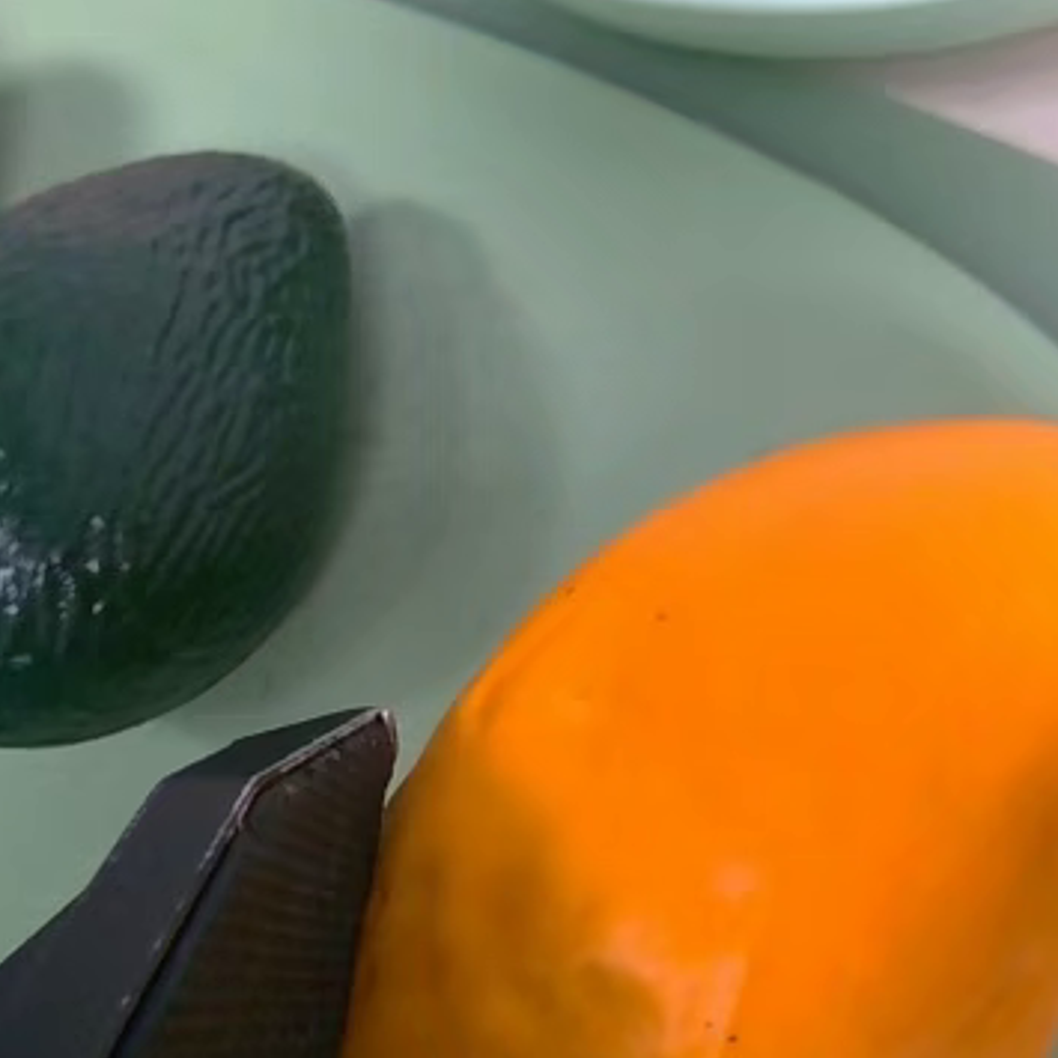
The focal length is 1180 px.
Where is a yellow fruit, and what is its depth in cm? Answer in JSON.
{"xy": [755, 922], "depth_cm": 7.6}
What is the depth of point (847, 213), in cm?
14.7
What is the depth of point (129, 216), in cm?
13.4
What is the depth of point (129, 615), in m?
0.121
